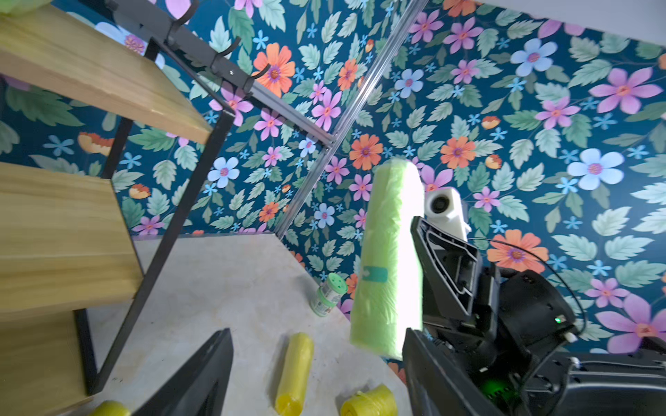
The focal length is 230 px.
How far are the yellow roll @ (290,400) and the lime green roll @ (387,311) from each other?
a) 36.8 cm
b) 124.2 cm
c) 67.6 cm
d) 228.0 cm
a
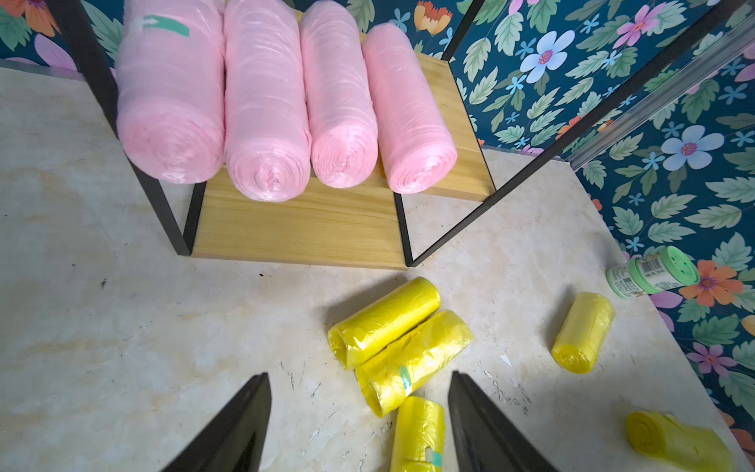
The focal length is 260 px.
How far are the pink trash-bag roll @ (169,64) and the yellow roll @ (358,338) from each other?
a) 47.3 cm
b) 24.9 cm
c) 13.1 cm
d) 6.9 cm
b
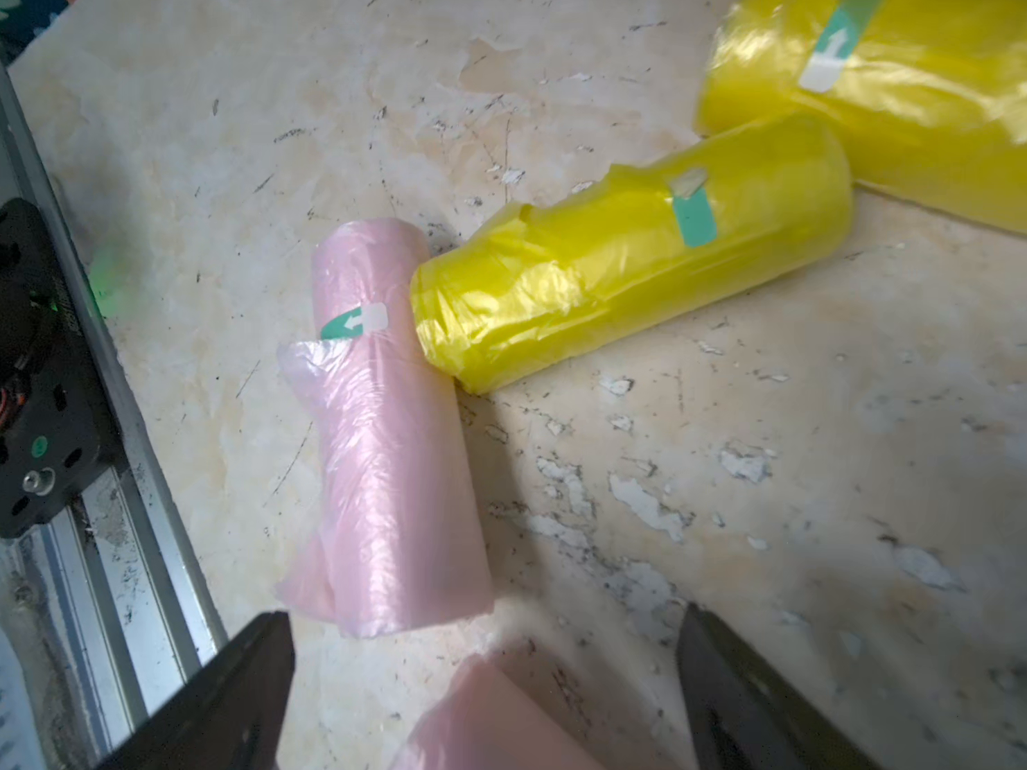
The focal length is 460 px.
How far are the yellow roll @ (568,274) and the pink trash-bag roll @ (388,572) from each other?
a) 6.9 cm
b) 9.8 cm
b
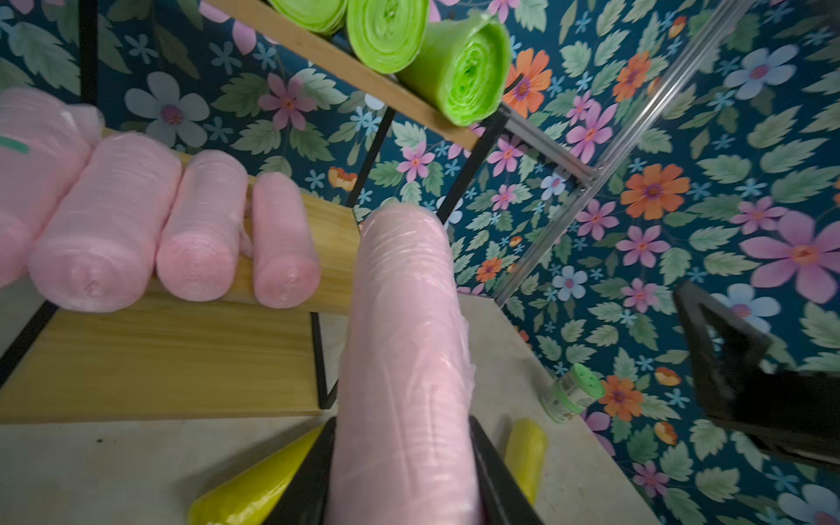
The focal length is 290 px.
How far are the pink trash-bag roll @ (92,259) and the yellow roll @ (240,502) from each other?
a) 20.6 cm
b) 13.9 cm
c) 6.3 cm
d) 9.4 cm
a
